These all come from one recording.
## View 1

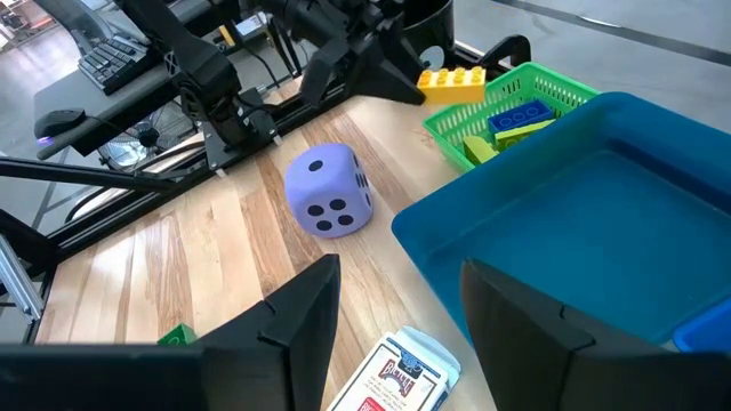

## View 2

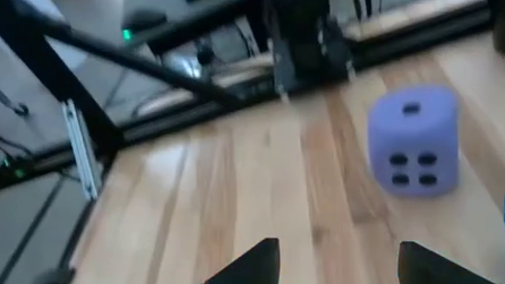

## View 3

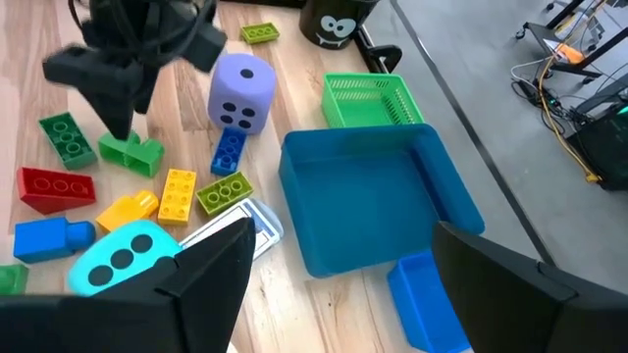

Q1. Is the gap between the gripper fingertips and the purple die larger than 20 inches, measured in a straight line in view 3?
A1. no

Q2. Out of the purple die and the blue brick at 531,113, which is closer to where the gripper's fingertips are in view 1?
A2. purple die

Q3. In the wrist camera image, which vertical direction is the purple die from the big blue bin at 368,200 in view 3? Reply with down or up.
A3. up

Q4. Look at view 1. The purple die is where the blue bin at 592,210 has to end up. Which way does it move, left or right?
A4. left

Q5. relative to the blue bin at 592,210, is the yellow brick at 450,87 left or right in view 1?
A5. left

